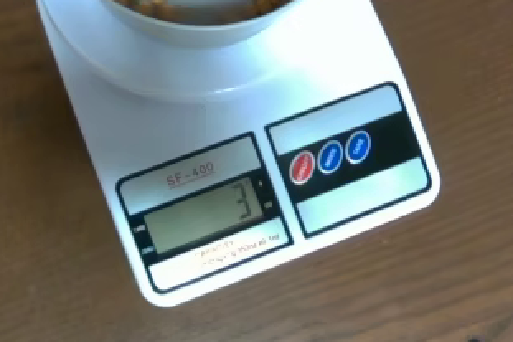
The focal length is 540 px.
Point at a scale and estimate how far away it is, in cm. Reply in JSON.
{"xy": [258, 146], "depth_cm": 24.7}
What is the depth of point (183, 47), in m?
0.221
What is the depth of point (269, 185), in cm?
24.7
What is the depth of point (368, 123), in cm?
25.2
